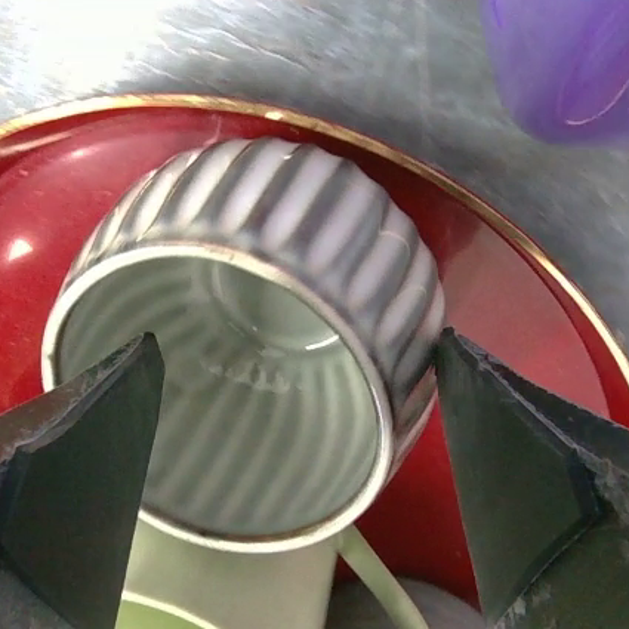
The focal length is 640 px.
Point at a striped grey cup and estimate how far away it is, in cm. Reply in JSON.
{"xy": [258, 258], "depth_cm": 12.2}
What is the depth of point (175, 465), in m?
0.170
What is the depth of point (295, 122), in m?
0.165
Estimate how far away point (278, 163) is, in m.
0.138
